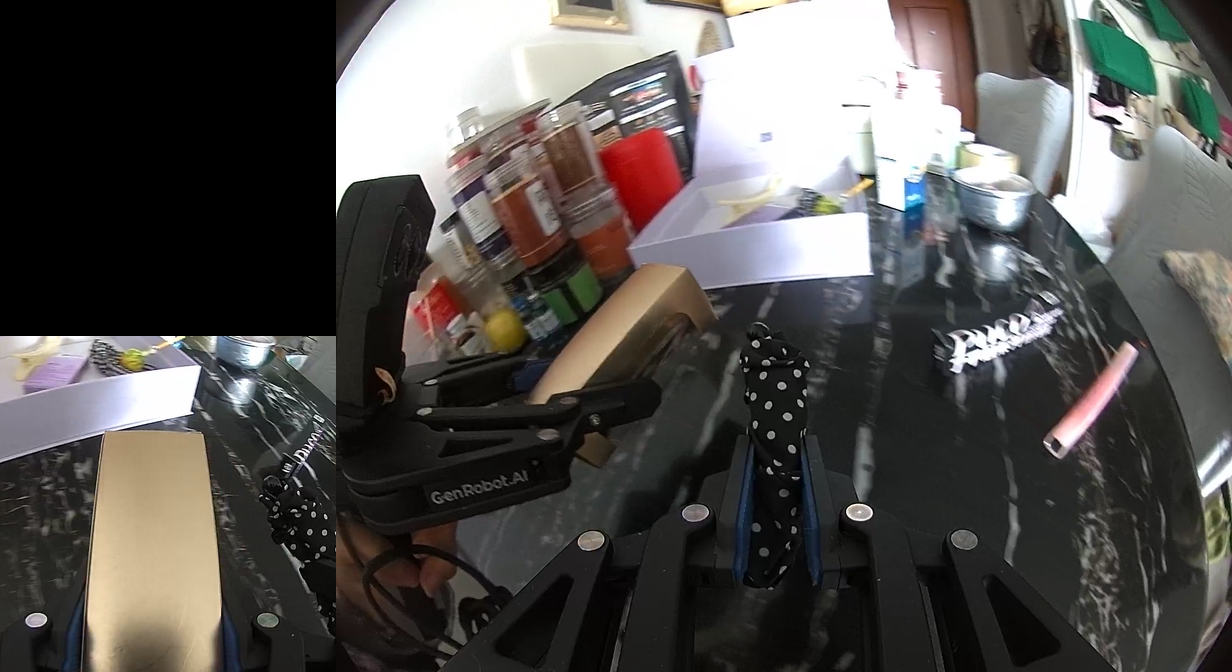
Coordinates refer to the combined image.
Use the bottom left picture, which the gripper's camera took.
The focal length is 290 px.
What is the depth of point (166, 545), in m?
0.097
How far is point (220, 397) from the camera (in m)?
0.335
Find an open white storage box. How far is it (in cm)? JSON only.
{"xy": [74, 415], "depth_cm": 23.7}
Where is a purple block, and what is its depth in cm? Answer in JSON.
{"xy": [55, 372], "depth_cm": 29.8}
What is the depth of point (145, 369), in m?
0.319
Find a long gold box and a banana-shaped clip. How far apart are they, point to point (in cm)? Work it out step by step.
Long gold box: pixel (153, 547), depth ≈ 9.6 cm
Banana-shaped clip: pixel (36, 351), depth ≈ 32.2 cm
Difference across the image ≈ 24.3 cm
Depth difference = 32.2 - 9.6 = 22.6 cm
Straight-line distance = √(difference across the image² + depth difference²) = √(24.3² + 22.6²) = 33.2 cm
